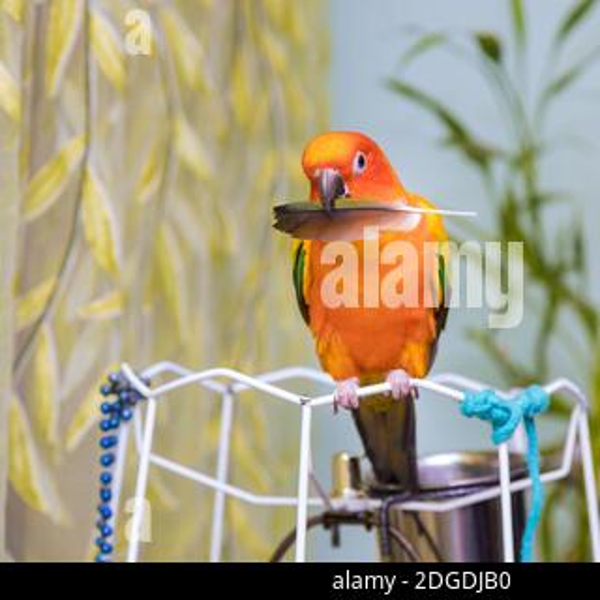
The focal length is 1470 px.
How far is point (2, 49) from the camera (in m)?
0.870
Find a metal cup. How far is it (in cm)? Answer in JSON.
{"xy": [462, 522], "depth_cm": 89.7}
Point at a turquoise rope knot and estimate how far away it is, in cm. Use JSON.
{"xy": [505, 430], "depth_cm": 74.5}
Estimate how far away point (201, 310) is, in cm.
110.9
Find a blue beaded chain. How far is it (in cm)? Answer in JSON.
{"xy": [107, 447], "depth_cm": 84.5}
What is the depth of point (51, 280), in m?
0.928
